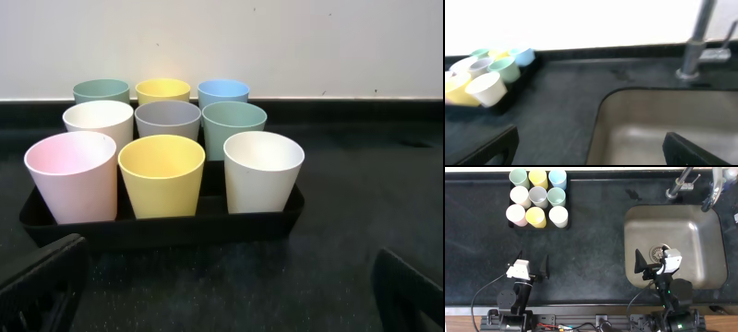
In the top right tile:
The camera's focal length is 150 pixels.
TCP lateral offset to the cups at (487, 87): 24.9 centimetres left.
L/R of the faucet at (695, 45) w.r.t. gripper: Right.
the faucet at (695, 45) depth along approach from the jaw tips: 26.7 centimetres.
